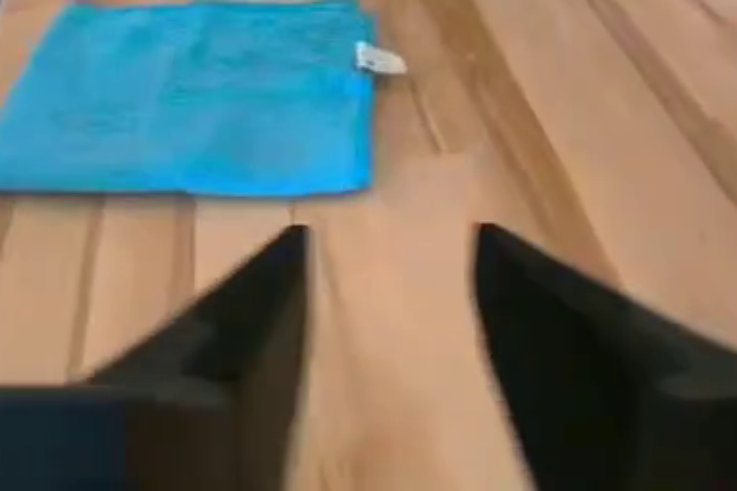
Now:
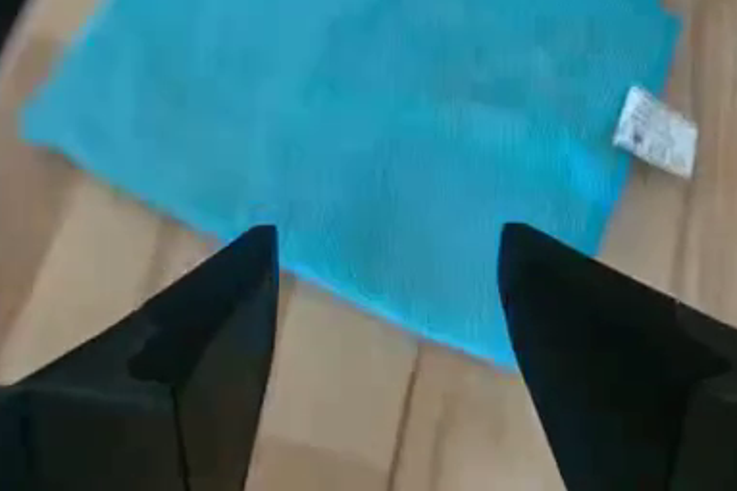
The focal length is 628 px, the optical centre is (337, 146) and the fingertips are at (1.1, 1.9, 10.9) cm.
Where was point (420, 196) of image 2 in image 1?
[258, 127]
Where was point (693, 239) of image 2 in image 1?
[424, 102]
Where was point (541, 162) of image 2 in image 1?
[322, 88]
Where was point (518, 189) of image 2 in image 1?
[314, 105]
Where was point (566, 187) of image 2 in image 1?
[342, 94]
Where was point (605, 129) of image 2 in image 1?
[351, 62]
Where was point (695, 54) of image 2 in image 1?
[388, 31]
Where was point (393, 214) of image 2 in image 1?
[246, 141]
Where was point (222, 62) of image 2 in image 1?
[104, 103]
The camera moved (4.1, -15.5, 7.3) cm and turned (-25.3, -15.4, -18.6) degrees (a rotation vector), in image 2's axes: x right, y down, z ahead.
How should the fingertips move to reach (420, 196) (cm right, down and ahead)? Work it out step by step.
Match in image 1: (258, 127)
Lens distortion: small
Corrected for the turn = (258, 127) rotated by (25.3, 15.4, 18.6) degrees = (490, -171)
Parallax in y = -171 - 196 = -367 px
Pixels from centre = -171 - 146 = -317 px
Depth = (focal length × move down - pixels from centre × move ahead) / parallax = (628 × (-15.5) - (-317) × 7.3) / (-367) = (-9734 - (-2314.1)) / (-367) = -7419.9 / (-367) = 20.2 cm
Right of the camera = (x - centre x) × depth / focal length = (420 - 337) × 20.2 / 628 = 2.7 cm
Down from the camera = (y - centre y) × depth / focal length = (196 - 146) × 20.2 / 628 = 1.6 cm
From the fingertips = (right, down, depth) - fingertips = (2.7, 1.6, 20.2) - (1.1, 1.9, 10.9) = (1.6, -0.3, 9.3) cm
Would the fingertips close on that exact spot? no
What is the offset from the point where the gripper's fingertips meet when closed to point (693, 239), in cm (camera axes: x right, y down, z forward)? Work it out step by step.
Match in image 1: (424, 102)
Lens distortion: small
Corrected for the turn = (424, 102) rotated by (25.3, 15.4, 18.6) degrees = (697, -149)
Parallax in y = -149 - 239 = -388 px
Pixels from centre = -149 - 146 = -295 px
Depth = (focal length × move down - pixels from centre × move ahead) / parallax = (628 × (-15.5) - (-295) × 7.3) / (-388) = (-9734 - (-2153.5)) / (-388) = -7580.5 / (-388) = 19.5 cm
Right of the camera = (x - centre x) × depth / focal length = (693 - 337) × 19.5 / 628 = 11.1 cm
Down from the camera = (y - centre y) × depth / focal length = (239 - 146) × 19.5 / 628 = 2.9 cm
From the fingertips = (right, down, depth) - fingertips = (11.1, 2.9, 19.5) - (1.1, 1.9, 10.9) = (10.0, 1.0, 8.6) cm
Would the fingertips close on that exact spot? no
